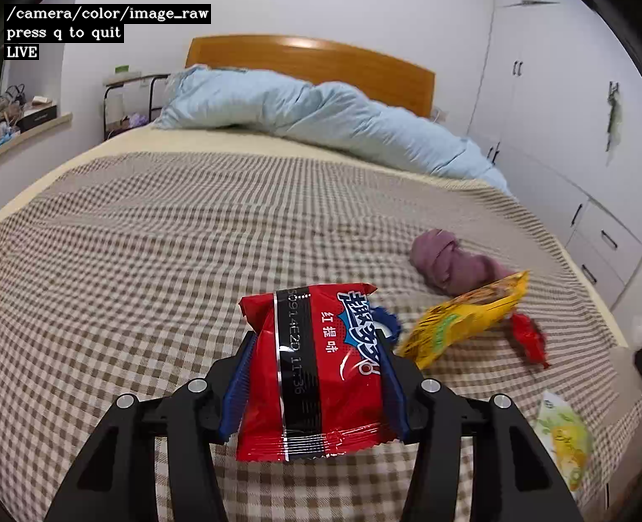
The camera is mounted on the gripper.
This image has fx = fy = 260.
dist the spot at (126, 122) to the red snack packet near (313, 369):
73.9 inches
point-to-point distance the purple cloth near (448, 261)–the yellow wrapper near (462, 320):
5.1 inches
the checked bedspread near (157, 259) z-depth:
9.3 inches
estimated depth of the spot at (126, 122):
44.4 inches
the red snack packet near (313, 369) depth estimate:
3.6 inches
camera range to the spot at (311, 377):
3.5 inches
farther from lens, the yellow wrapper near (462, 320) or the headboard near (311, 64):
the headboard
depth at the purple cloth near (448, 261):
10.6 inches
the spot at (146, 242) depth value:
9.9 inches
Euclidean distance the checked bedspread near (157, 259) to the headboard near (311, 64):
68.0 inches
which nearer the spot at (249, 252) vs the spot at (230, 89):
the spot at (249, 252)
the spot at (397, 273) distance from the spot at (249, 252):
6.7 inches
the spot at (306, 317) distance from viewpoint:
4.1 inches
